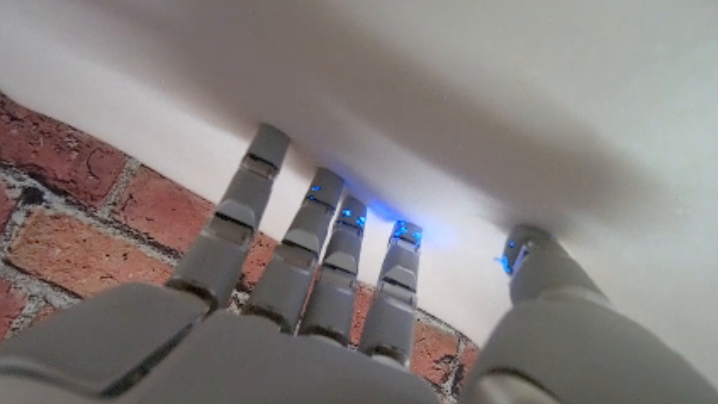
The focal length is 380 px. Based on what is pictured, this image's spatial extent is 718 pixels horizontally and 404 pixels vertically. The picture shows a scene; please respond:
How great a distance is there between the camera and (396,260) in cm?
13.4

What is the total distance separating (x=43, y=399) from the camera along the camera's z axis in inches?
1.87

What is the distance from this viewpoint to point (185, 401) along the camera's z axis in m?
0.053

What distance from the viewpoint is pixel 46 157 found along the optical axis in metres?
0.386

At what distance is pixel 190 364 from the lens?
58 millimetres

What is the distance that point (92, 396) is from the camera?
50mm
